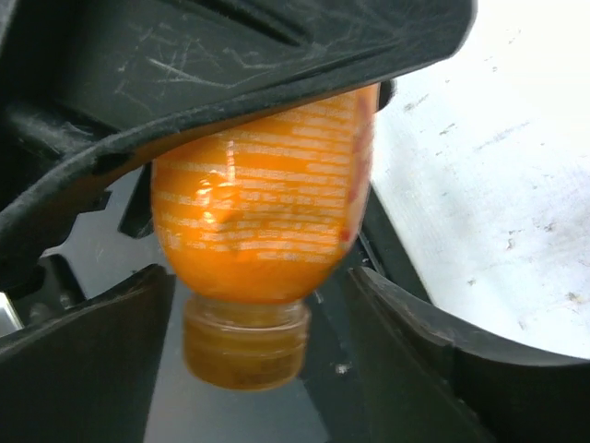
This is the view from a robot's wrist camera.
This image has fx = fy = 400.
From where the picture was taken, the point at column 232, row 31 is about 8.2 centimeters away.
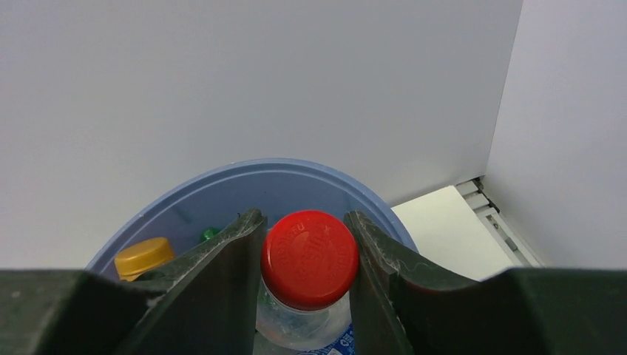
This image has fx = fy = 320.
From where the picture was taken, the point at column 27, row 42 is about 24.8 centimeters away.
